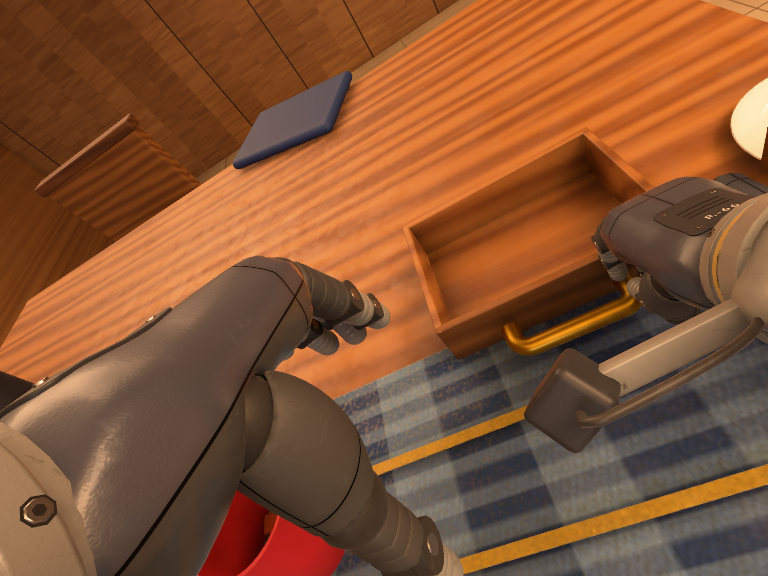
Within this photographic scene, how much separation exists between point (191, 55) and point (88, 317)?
2634mm

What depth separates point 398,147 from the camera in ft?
2.335

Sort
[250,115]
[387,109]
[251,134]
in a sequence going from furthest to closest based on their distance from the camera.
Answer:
[250,115]
[251,134]
[387,109]

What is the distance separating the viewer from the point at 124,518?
0.061 m

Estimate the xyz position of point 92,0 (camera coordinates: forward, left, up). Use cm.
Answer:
(257.2, 182.0, 179.5)

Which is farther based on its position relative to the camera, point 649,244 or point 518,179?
point 518,179

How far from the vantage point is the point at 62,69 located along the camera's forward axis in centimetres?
280.3

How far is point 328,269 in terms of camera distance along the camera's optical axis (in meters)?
0.614

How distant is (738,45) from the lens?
0.474 m

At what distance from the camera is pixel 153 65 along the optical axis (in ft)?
9.432

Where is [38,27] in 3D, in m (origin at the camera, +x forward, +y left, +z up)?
(2.622, 2.199, 1.658)

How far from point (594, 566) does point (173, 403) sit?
1.029ft

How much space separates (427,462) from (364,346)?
0.165m

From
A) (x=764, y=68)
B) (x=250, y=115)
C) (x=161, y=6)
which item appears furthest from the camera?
(x=250, y=115)

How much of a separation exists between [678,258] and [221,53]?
340.4 cm

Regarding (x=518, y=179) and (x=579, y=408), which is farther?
(x=518, y=179)

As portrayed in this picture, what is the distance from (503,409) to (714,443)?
0.145 metres

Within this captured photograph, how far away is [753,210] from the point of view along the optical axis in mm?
149

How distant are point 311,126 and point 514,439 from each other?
766mm

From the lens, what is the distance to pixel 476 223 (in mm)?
488

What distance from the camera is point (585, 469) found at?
307mm

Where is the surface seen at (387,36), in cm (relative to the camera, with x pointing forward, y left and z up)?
(299.0, -2.5, 182.5)

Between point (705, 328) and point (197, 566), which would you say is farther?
point (705, 328)
